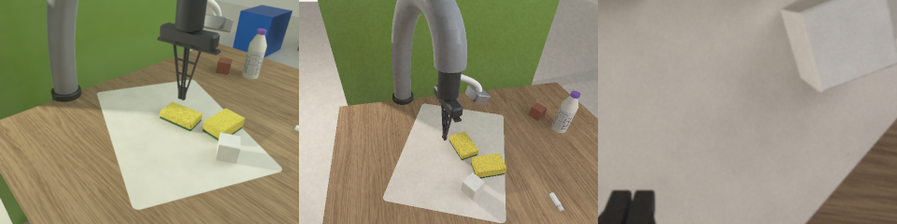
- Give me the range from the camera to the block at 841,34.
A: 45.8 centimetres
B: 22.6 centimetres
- B
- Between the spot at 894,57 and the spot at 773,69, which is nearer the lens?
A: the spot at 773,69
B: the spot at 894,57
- B
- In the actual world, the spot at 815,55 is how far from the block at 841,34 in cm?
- 1.7 centimetres
